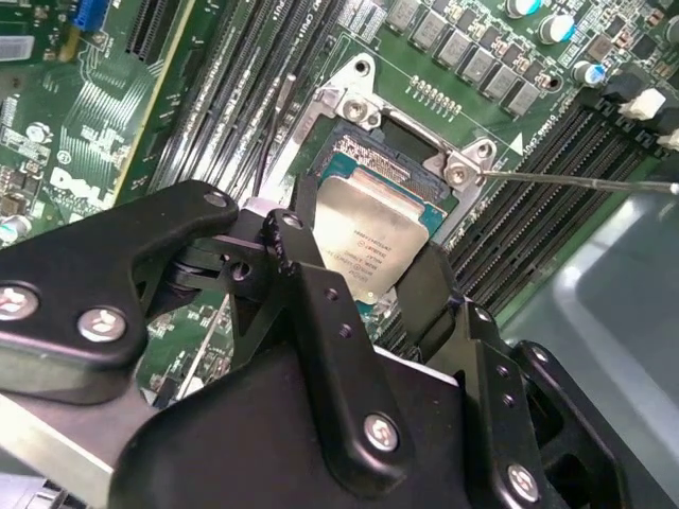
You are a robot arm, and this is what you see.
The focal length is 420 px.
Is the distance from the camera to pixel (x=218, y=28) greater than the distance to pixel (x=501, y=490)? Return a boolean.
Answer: True
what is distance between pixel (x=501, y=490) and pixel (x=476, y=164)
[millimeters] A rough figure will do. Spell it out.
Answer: One hundred twenty-five millimetres
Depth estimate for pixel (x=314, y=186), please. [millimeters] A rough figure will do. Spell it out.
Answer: One hundred thirty-seven millimetres
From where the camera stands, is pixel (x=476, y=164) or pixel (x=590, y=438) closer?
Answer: Pixel (x=590, y=438)
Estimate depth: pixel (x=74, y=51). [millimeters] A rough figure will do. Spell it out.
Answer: One hundred forty-four millimetres
